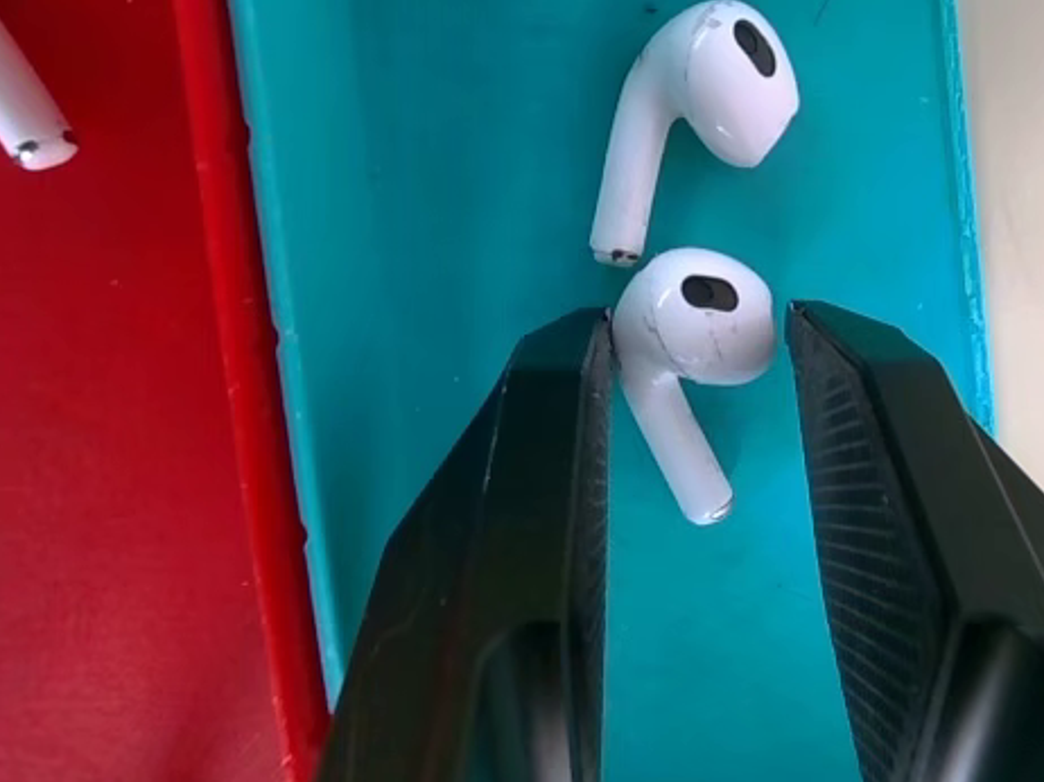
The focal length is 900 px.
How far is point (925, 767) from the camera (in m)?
0.063
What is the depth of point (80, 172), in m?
0.115
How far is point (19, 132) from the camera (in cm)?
10.8
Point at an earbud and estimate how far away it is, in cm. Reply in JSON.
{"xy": [697, 313], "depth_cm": 9.7}
